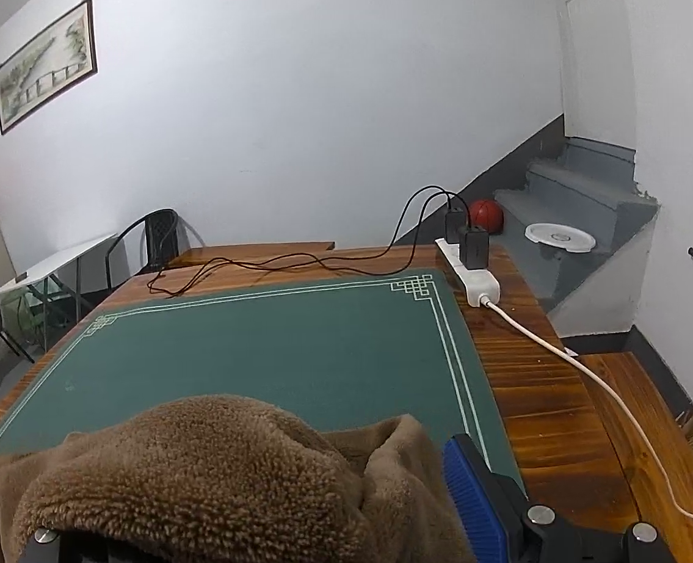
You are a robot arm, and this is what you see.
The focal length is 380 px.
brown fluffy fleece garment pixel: 218,479
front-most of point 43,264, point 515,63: Point 515,63
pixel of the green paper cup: Not in frame
